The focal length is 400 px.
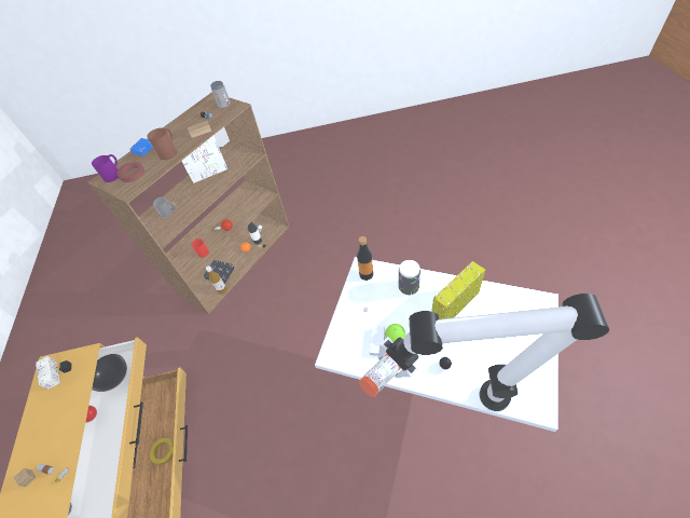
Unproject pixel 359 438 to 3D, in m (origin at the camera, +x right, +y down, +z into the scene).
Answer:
(0.068, 0.840, 1.894)

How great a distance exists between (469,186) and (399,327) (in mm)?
1688

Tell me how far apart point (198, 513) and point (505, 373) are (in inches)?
58.28

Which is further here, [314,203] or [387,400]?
[314,203]

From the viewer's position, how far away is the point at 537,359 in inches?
41.54

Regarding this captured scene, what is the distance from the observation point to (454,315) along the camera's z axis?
60.39 inches

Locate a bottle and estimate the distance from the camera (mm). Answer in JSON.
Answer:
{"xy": [378, 376], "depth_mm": 1139}

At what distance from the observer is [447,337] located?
3.080 feet

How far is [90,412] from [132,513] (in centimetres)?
52.4

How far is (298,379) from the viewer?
82.73 inches

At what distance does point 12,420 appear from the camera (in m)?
2.13

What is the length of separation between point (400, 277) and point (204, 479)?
4.286ft

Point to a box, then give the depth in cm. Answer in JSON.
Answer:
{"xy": [458, 291], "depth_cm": 143.0}

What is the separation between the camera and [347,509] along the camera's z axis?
1726 mm

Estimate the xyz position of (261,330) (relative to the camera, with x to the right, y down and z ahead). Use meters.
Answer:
(-0.475, 0.407, 2.299)

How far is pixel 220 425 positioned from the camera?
2.00 m

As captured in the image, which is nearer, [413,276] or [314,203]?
[413,276]

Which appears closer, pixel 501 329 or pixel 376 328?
pixel 501 329

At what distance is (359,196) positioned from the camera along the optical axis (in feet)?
9.43
